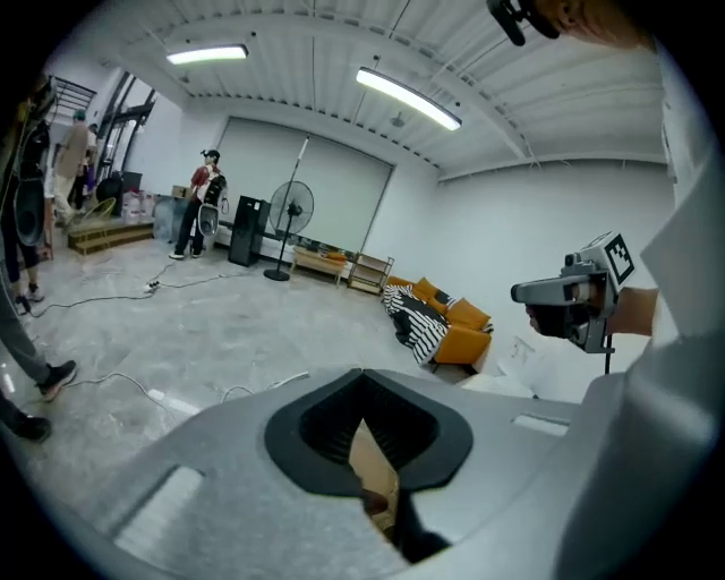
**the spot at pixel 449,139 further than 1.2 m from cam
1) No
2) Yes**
2) Yes

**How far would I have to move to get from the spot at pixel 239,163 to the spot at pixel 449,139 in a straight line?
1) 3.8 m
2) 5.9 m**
1) 3.8 m

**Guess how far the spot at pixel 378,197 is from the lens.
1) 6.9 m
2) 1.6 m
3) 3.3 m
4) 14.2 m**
3) 3.3 m

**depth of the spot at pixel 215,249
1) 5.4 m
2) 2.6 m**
2) 2.6 m

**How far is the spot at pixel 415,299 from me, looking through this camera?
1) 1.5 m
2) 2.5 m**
2) 2.5 m

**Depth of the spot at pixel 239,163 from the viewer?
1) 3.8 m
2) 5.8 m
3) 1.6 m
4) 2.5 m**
4) 2.5 m

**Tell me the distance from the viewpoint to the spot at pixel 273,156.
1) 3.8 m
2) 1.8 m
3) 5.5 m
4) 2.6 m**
4) 2.6 m

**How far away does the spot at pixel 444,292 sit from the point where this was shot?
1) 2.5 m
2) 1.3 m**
1) 2.5 m

